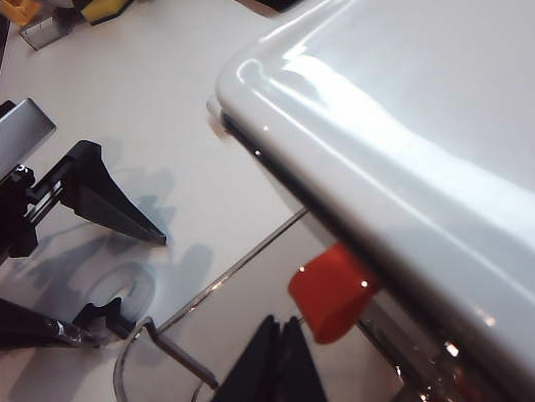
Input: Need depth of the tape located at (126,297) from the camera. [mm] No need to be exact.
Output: 305 millimetres
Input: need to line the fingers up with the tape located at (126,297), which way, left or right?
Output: left
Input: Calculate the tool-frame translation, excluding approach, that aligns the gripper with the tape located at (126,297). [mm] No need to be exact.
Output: left by 125 millimetres; down by 156 millimetres
